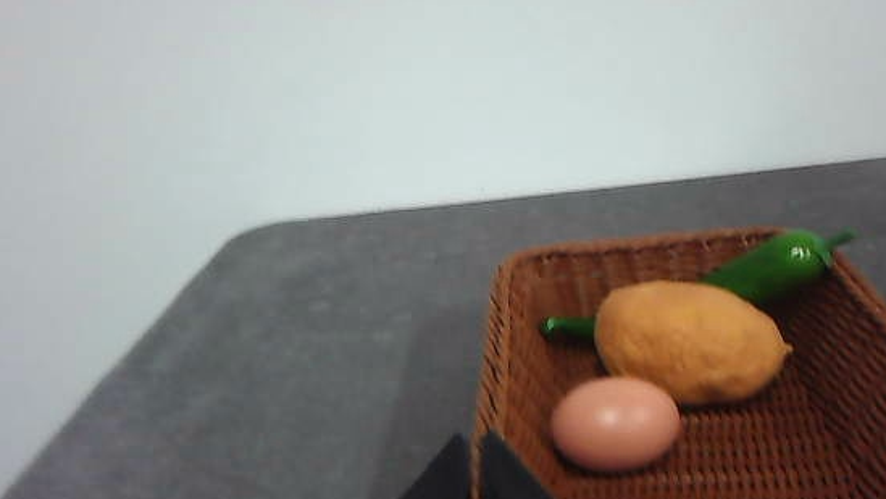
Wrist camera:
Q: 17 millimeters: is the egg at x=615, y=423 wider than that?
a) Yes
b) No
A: a
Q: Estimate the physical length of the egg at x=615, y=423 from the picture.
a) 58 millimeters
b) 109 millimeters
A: a
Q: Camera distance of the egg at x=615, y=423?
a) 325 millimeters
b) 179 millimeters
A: a
